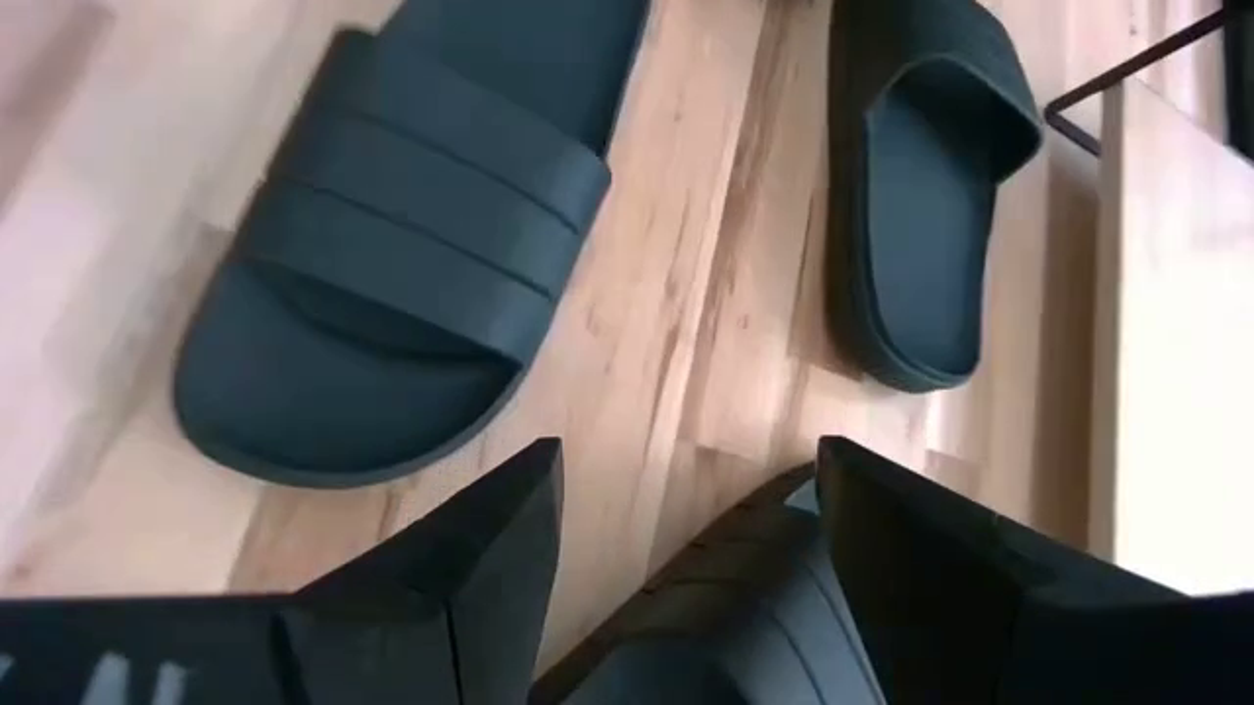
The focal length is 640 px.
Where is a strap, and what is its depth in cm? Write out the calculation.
Position in the image: (310, 235)
Edges: (250, 213), (546, 327)
Apparent size = √((546 − 250)² + (327 − 213)²) = 317 px
Actual size ≈ 8.4 cm
Depth = focal length × actual size / apparent size = 640 × 8.4 / 317 = 17.0 cm
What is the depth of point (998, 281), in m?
0.347
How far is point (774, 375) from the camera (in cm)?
27.5
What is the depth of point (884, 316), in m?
0.264
